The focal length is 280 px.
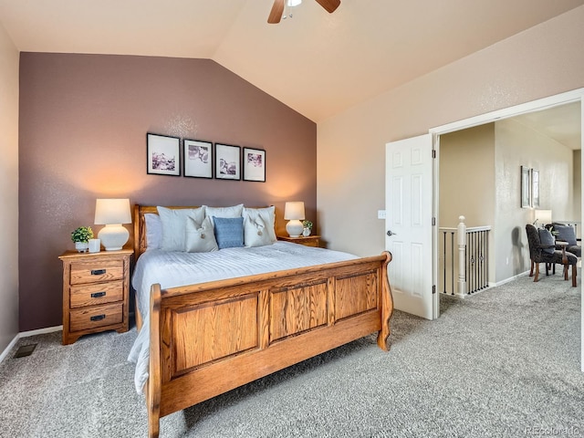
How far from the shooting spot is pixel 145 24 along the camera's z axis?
109 inches

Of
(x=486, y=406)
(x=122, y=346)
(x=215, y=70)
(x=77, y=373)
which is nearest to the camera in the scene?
(x=486, y=406)

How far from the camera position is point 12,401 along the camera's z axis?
1772 mm

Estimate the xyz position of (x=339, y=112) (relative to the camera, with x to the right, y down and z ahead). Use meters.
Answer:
(0.76, -1.68, 4.40)

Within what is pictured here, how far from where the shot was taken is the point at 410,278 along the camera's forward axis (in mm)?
3320

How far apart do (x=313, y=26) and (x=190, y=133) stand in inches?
77.1

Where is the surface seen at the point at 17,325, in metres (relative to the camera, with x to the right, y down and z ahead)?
(-2.68, 1.04, 2.73)

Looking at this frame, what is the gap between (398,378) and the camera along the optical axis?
6.55 ft

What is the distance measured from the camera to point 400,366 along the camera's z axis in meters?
2.15

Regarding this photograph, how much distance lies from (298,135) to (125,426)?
420 centimetres

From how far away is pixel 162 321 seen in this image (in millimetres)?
1418

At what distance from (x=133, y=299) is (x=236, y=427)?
7.60 ft

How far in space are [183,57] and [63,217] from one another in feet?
7.88

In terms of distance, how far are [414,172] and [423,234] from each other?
719 millimetres

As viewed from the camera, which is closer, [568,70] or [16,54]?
[568,70]

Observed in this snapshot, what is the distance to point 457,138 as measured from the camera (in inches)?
199

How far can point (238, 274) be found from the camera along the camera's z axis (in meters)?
1.84

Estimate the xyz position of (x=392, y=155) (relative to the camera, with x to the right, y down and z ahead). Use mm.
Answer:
(1247, -784, 3447)

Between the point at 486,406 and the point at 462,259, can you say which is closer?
the point at 486,406

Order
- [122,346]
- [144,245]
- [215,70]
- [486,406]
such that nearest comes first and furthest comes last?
[486,406], [122,346], [144,245], [215,70]

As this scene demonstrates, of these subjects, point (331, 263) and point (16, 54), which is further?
point (16, 54)

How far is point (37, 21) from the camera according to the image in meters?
2.44

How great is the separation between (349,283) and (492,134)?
4.21 m
